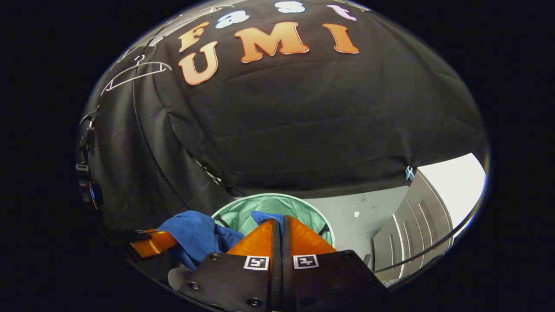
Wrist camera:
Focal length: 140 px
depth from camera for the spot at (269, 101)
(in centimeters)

Roughly 69.5 cm

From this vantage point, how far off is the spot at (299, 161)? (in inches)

Roughly 35.4 in

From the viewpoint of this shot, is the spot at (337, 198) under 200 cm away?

Yes

